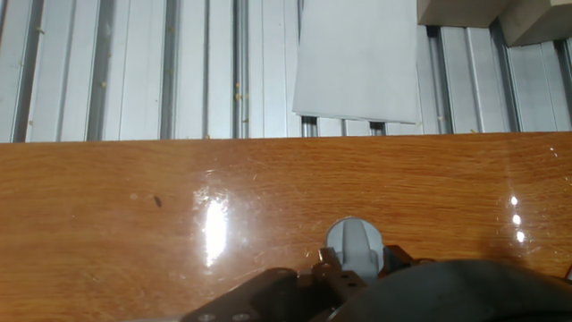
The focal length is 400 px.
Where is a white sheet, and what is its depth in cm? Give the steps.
Position in the image: (356, 79)
Edges: (298, 61), (416, 61)
Apparent size = 416 - 298 = 118 px
Physical size ≈ 8.1 cm
Distance = focal length · physical size / apparent size = 400 · 8.1 / 118 = 27.5 cm
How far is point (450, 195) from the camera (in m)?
0.26
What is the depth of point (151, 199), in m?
0.24
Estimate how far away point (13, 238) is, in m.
0.23
